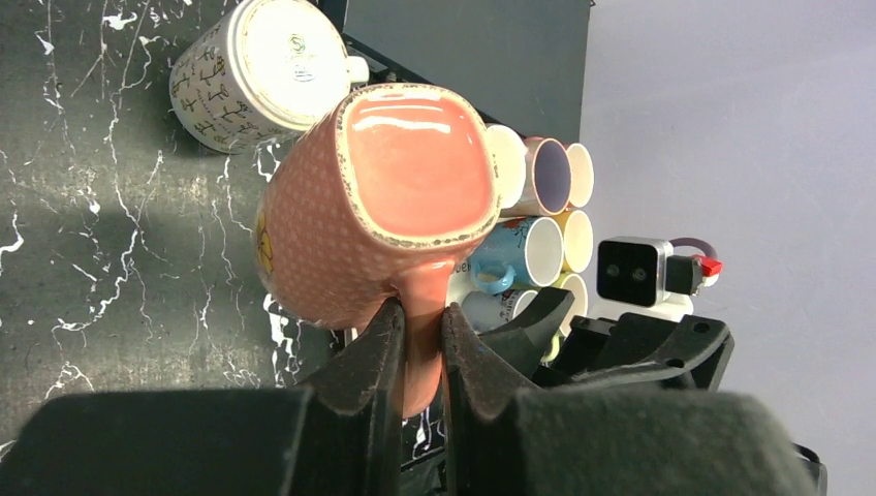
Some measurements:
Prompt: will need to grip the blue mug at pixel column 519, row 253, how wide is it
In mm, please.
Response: ~74 mm.

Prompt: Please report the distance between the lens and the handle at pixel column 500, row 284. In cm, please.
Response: ~49.1 cm.

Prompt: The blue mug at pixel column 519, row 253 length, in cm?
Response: ~11.5 cm.

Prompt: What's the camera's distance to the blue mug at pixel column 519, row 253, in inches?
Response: ~19.5 in.

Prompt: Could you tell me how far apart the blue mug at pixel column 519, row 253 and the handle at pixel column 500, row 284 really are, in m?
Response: ~0.040 m.

